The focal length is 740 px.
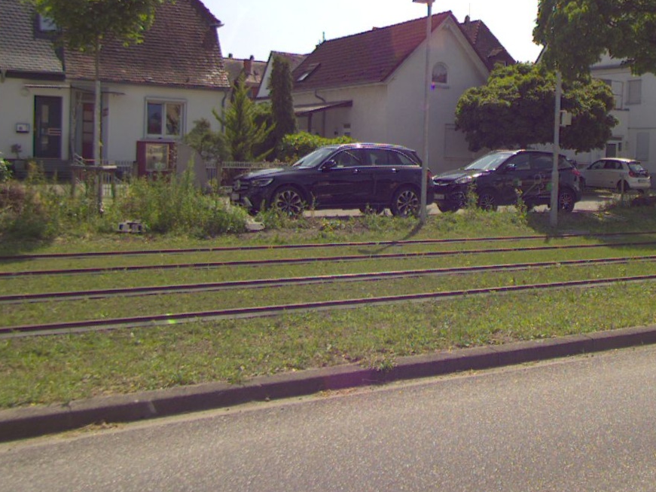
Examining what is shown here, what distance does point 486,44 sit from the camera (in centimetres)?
5297

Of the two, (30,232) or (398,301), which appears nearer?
(398,301)

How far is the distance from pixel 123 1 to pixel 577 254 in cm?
932

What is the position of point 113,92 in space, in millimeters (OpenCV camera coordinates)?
(-7489, -5239, 26776)

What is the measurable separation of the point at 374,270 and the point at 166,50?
2081 centimetres

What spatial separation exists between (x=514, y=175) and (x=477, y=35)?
37.4 m

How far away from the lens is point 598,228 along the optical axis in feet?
52.2

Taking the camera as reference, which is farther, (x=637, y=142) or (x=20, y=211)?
(x=637, y=142)

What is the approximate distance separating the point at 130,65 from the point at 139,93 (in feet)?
3.47

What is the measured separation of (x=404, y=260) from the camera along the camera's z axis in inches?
448

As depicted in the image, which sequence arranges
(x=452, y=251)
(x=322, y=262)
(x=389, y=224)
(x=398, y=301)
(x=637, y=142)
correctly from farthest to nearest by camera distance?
(x=637, y=142) → (x=389, y=224) → (x=452, y=251) → (x=322, y=262) → (x=398, y=301)

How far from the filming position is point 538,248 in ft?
41.5

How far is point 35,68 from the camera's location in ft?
84.2

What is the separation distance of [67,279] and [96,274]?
489mm

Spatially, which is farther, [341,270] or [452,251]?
[452,251]

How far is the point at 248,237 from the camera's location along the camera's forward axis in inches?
528

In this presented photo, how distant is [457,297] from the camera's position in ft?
27.6

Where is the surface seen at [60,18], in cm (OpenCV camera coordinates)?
(-461, -382, 1321)

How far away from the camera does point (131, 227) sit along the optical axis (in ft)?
43.2

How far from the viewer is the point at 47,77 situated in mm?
25903

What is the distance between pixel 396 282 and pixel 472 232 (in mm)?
6113

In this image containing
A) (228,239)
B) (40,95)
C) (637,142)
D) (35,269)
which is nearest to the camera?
(35,269)

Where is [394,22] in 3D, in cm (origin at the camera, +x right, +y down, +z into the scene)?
(332, -1069, 3604)
